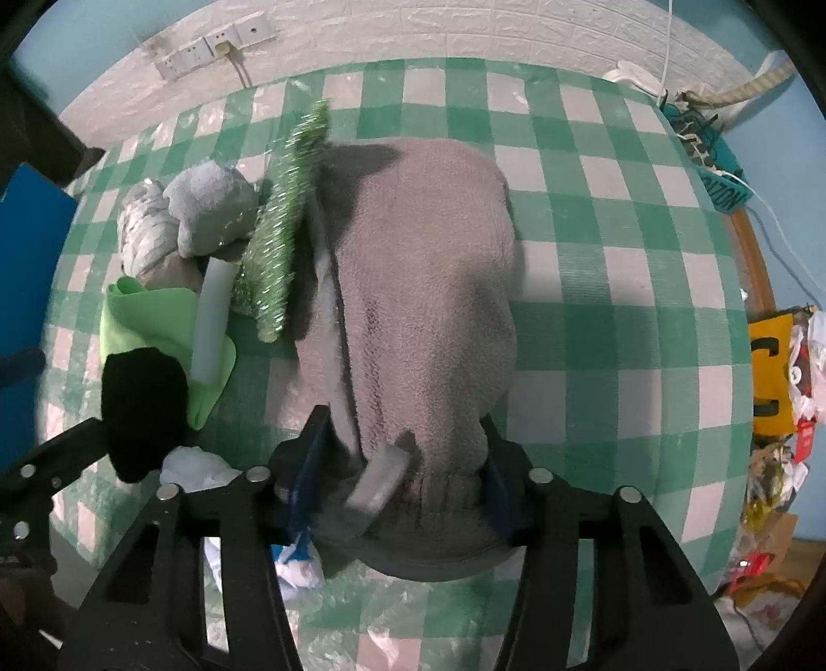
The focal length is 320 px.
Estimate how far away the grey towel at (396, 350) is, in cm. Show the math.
True span ≈ 8.4 cm
Endpoints: (298, 350), (515, 350)
Span in the image = 515 - 298 = 217 px
Depth = focal length × true span / span in the image = 320 × 8.4 / 217 = 12.4 cm
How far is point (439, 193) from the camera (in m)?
0.131
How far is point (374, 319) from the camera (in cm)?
10.8
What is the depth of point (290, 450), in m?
0.087
